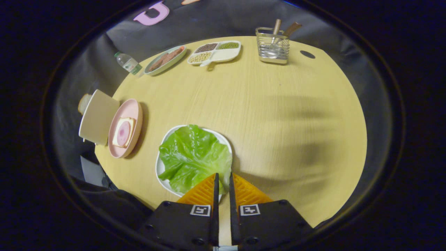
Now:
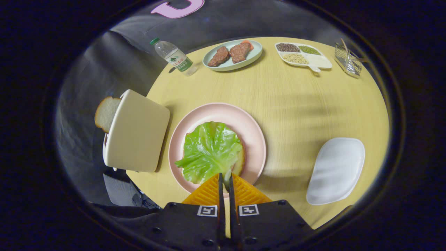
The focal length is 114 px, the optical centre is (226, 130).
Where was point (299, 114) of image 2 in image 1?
[169, 107]
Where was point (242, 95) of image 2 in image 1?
[150, 94]
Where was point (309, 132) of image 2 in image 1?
[169, 121]
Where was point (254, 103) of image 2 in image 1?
[151, 100]
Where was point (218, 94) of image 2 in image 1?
[142, 93]
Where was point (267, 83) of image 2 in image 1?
[166, 84]
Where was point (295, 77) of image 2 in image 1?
[188, 76]
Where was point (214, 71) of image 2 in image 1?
[150, 75]
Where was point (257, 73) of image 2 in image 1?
[167, 76]
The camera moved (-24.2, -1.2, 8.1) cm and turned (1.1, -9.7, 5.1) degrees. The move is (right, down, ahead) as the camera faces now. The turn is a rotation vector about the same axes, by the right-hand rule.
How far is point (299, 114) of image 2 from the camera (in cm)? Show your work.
Same point in image 1: (169, 107)
Lens distortion: too large to triangulate
Depth ≈ 19.0 cm
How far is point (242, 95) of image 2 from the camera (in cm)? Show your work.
Same point in image 1: (150, 94)
Lens distortion: too large to triangulate
Depth ≈ 25.4 cm
